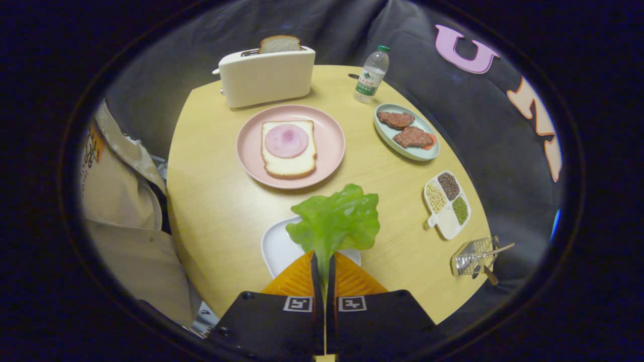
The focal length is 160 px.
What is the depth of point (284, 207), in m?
0.257
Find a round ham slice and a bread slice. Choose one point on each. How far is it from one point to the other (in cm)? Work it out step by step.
Round ham slice: pixel (287, 141), depth: about 27.9 cm
Bread slice: pixel (288, 168), depth: about 26.2 cm
Offset across the image: about 6.1 cm
Depth offset = 27.9 - 26.2 = 1.7 cm
Distance = sqrt(offset across the image^2 + depth offset^2) = sqrt(6.1^2 + 1.7^2) = 6.3 cm
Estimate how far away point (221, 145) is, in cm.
28.3
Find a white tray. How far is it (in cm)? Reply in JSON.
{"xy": [275, 246], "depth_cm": 22.5}
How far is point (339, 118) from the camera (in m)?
0.365
